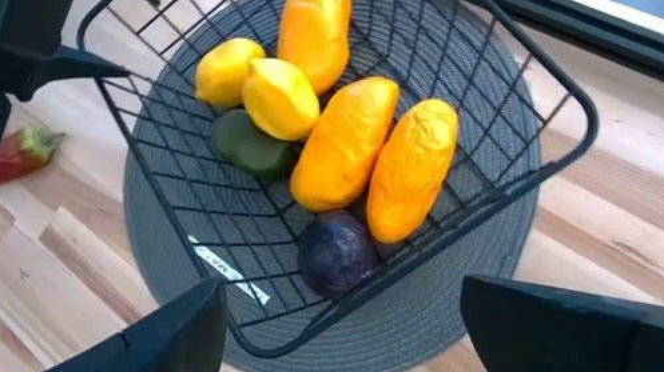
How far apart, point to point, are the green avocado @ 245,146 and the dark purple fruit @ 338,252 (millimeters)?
120 millimeters

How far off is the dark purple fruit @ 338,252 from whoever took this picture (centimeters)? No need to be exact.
31 centimeters

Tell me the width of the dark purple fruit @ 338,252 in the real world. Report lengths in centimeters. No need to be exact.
6 centimeters

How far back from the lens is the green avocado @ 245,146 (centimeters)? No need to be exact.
35 centimeters

